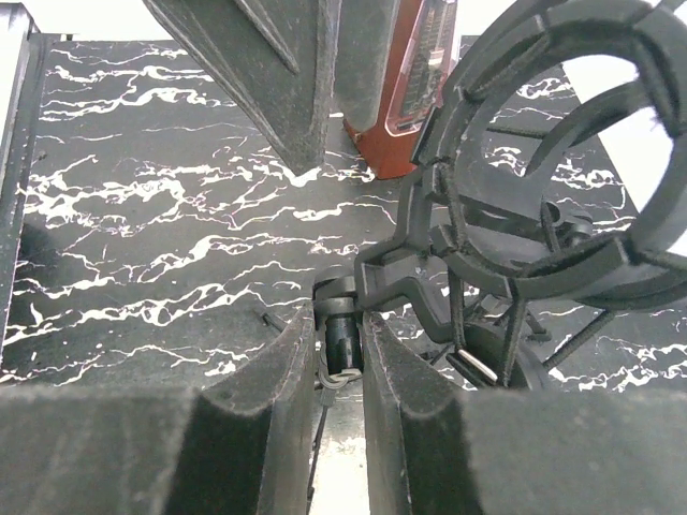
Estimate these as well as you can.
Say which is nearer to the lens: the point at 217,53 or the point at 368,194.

The point at 217,53 is the nearer one.

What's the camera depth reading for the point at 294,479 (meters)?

Roughly 0.066m from the viewpoint.

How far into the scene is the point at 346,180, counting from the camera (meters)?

It's 0.492m away.

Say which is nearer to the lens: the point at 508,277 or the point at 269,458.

The point at 269,458.

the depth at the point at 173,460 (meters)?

Close to 0.031m.

